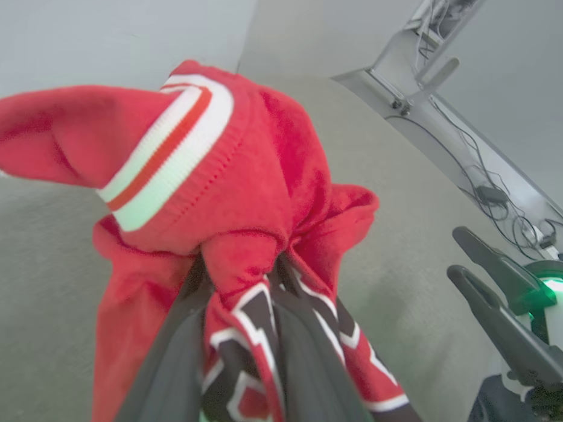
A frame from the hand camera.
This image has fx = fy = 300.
Of the two, the point at column 435, row 401 and the point at column 75, row 237, which one is farther back?
The point at column 435, row 401
Please give distance of the point at column 75, row 237 from the point at column 387, row 342.
331 millimeters
I need the actual distance from the point at column 86, row 308 to the point at column 112, row 17, not the on-screen one.
381 millimeters
Where along the depth axis is the point at column 518, row 355, counting from the camera?
179 millimeters
How far is it from the point at column 6, row 264 over to the point at column 518, row 355?
356 millimeters
Find the depth of the point at column 86, row 308.
209 millimeters
